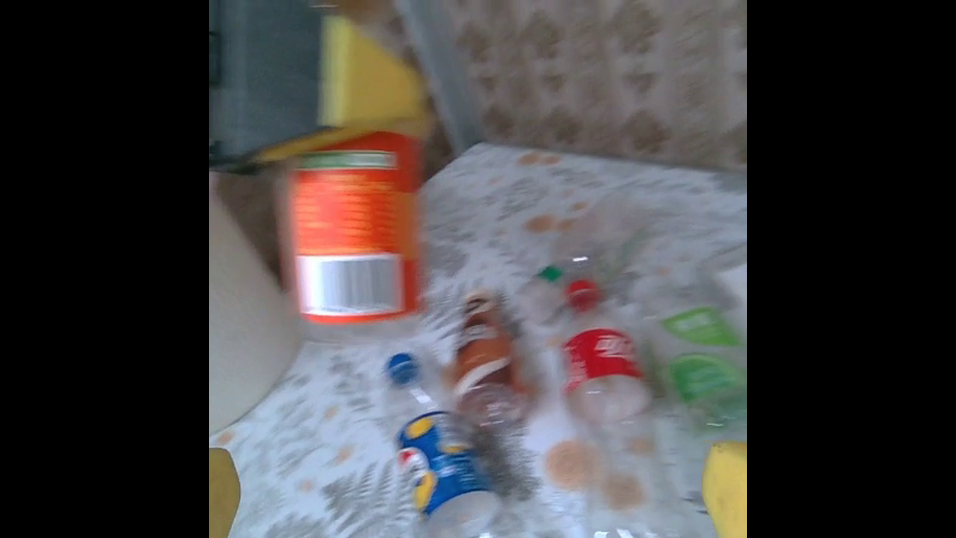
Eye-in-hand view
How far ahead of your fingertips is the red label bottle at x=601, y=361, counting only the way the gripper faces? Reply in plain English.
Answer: Something like 218mm.
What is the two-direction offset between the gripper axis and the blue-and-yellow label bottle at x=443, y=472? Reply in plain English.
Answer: 14mm left and 181mm down, roughly.
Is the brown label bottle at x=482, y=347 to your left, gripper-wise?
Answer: No
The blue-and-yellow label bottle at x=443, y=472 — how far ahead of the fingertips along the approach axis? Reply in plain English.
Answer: 171mm forward.
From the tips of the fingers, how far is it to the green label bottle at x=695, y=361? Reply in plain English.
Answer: Looks like 279mm.
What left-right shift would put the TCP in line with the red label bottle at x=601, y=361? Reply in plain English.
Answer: Roughly 101mm right.
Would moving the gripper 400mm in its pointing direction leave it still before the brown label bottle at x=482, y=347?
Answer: No
